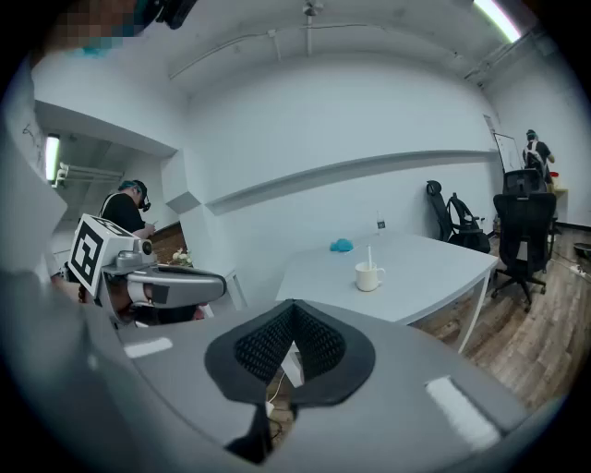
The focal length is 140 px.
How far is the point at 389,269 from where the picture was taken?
570mm

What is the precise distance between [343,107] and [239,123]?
1.081m

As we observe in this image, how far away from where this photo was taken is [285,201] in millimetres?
1391

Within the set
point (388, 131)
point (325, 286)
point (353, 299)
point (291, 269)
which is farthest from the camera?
point (388, 131)

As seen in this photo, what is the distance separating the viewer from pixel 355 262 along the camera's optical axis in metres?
0.763

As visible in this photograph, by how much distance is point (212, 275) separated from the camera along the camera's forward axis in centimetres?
14.8

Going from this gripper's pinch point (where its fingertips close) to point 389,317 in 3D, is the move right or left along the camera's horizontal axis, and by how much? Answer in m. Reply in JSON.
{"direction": "right", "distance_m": 0.278}

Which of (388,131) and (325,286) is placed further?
(388,131)

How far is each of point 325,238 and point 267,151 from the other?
1.040 meters

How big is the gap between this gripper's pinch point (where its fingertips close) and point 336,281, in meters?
0.582

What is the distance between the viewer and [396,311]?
0.335 meters

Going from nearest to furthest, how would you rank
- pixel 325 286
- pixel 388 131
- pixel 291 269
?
pixel 325 286 < pixel 291 269 < pixel 388 131

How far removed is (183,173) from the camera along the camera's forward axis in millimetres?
1120

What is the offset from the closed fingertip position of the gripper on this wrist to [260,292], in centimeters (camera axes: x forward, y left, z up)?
(143.3, 40.6, -63.4)

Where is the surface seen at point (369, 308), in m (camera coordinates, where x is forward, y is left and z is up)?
(0.395, -0.241, -0.243)

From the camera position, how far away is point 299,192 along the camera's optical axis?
4.490 ft

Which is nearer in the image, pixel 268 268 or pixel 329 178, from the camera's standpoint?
pixel 329 178

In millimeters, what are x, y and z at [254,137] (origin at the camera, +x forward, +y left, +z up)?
(1197, 414, 961)

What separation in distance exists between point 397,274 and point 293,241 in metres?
1.042

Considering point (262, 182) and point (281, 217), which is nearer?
point (262, 182)

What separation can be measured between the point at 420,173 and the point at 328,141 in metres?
1.162

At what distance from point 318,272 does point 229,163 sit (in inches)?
51.78

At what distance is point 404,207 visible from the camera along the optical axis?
4.266ft

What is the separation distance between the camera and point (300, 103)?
111.8 centimetres

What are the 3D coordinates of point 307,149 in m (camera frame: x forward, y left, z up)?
(1.180, -0.101, 0.787)

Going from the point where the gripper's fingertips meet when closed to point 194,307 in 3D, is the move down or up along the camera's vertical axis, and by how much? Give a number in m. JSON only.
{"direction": "down", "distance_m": 0.044}

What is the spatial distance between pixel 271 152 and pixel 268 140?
0.445ft
